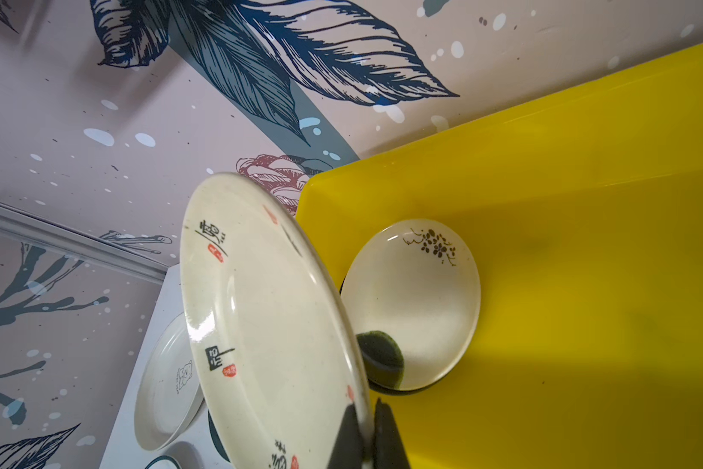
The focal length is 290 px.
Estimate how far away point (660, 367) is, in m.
0.18
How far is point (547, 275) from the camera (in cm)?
23.5
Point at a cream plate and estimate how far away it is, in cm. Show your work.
Position in the image: (410, 290)
Opposite edges: (390, 226), (440, 377)
Size in pixels = √((440 - 390)² + (377 - 226)²) = 159 px
Physical size ≈ 14.4 cm
Distance = focal length · physical size / size in pixels = 290 · 14.4 / 159 = 26.3 cm
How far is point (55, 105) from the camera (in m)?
0.35
